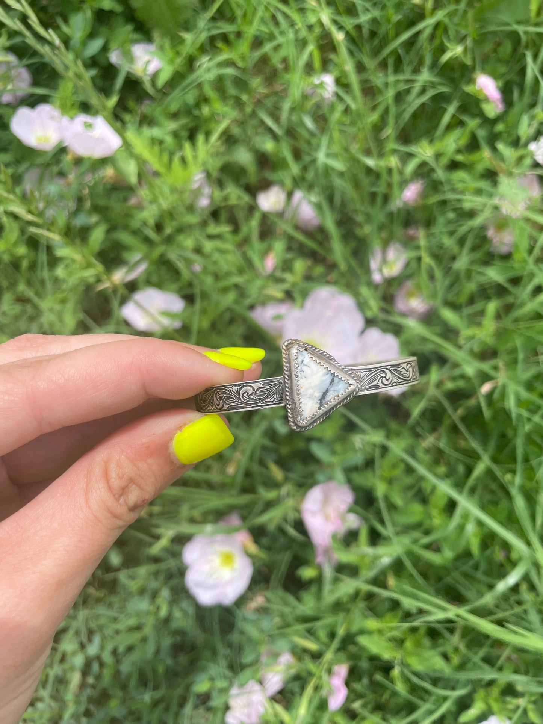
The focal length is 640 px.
Question: Who's farther from the camera here, the silver cuff bracelet or pixel 436,413?
(a) pixel 436,413
(b) the silver cuff bracelet
Answer: a

Question: Tell me the depth offset from pixel 297,398 to pixel 390,42.
(a) 72 millimeters
(b) 17 millimeters
(c) 28 millimeters
(d) 45 millimeters
Answer: a

Question: What distance separates the triangular white stone @ 314,384 from the camera?
(a) 169 millimeters
(b) 280 millimeters
(c) 102 millimeters
Answer: a

Question: What distance is pixel 365,377 from the camera at?
(a) 169 millimeters
(b) 79 millimeters
Answer: a

